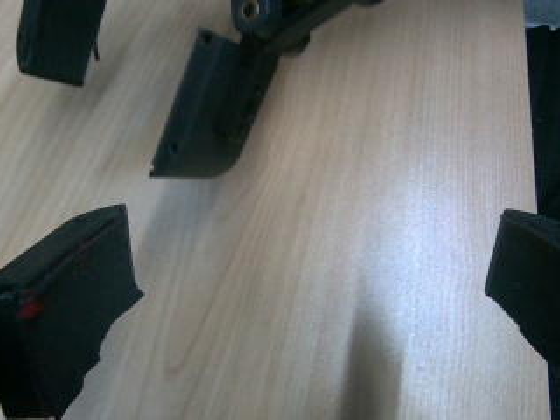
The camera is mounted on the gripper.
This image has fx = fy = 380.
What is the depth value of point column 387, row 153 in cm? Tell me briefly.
The depth of point column 387, row 153 is 16.7 cm.
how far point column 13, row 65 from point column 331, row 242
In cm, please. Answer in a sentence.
Measured point to point, point column 13, row 65 and point column 331, row 242 are 18.2 cm apart.
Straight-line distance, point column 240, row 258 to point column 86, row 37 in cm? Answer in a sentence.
A straight line from point column 240, row 258 to point column 86, row 37 would be 10.3 cm long.
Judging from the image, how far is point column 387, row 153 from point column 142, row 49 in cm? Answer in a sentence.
As the crow flies, point column 387, row 153 to point column 142, row 49 is 13.4 cm.
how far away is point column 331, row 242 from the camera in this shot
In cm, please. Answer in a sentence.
The image puts point column 331, row 242 at a depth of 14.8 cm.
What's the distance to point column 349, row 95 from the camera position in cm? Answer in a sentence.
From where the picture was taken, point column 349, row 95 is about 18.1 cm away.
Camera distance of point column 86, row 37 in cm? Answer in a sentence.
Looking through the camera, point column 86, row 37 is about 14.2 cm away.
